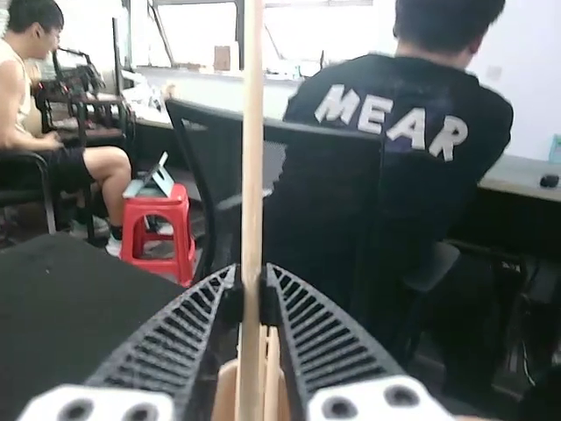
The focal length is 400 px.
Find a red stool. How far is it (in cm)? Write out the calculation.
Position in the image: (172, 208)
Edges: (122, 230), (190, 235)
Size in the image = sqrt((190 - 122)**2 + (235 - 230)**2) = 68 px
Actual size ~ 26.0 cm
Depth = focal length * actual size / size in the image = 400 * 26.0 / 68 = 152.9 cm
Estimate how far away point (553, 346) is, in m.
1.368
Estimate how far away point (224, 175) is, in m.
0.723
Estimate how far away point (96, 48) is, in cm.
223.1
